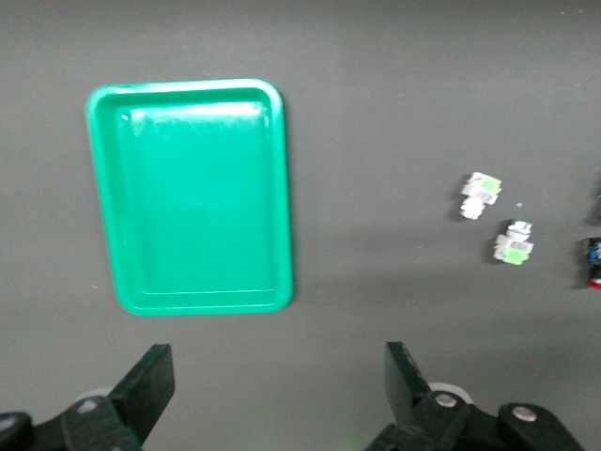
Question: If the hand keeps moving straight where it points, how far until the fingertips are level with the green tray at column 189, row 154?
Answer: 37.4 centimetres.

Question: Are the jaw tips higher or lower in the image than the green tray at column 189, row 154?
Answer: Lower.

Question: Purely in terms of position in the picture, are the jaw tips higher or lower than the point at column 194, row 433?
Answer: Higher.

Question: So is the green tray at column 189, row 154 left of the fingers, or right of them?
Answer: Left.

